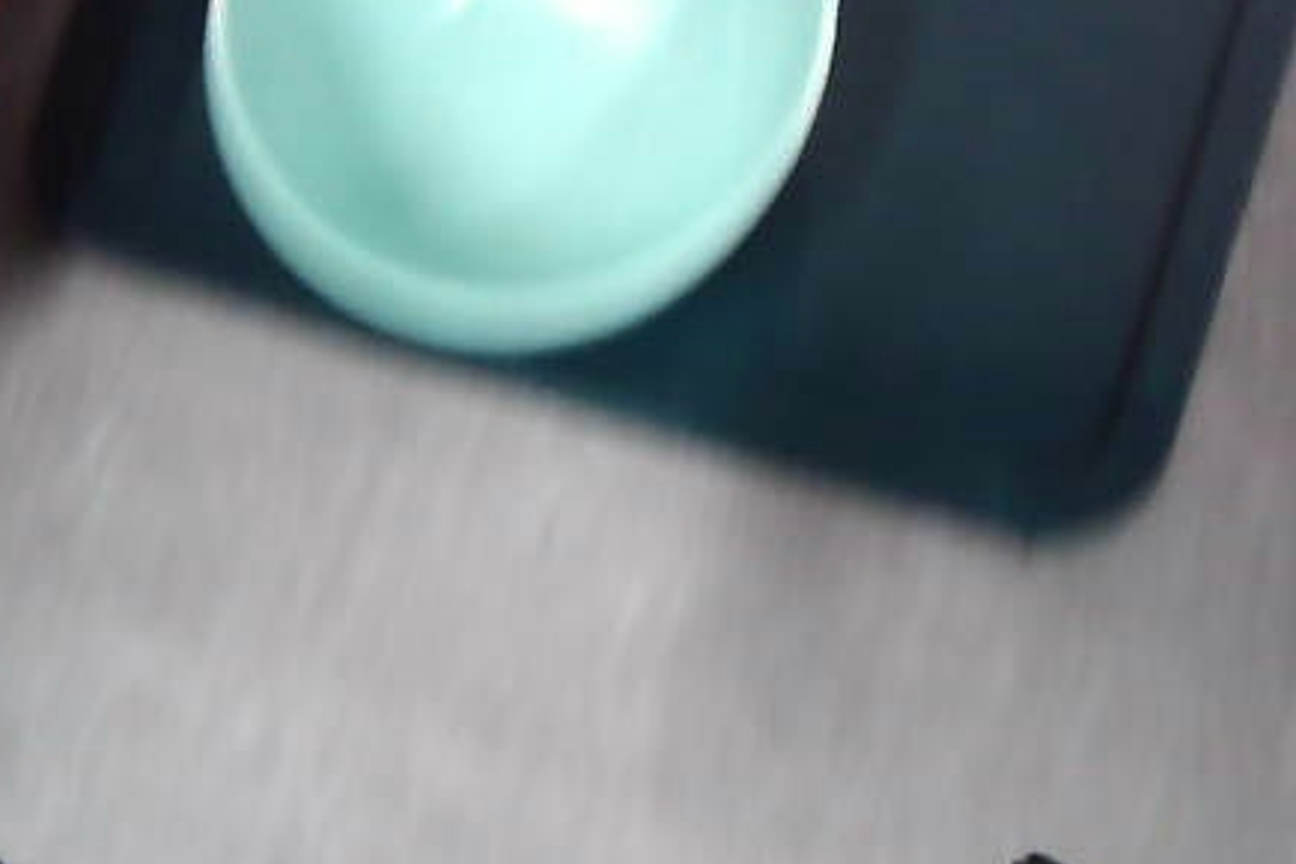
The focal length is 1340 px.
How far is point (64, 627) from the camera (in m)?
0.316
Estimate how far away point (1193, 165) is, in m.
0.287
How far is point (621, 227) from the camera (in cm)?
29.5
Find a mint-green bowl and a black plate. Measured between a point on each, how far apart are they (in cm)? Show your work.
Mint-green bowl: pixel (525, 87), depth ≈ 30.7 cm
Black plate: pixel (1085, 260), depth ≈ 28.9 cm
Gap in the image plane ≈ 12.8 cm
Depth gap = 30.7 − 28.9 = 1.8 cm
Straight-line distance = √(gap in the image plane² + depth gap²) = √(12.8² + 1.8²) = 12.9 cm
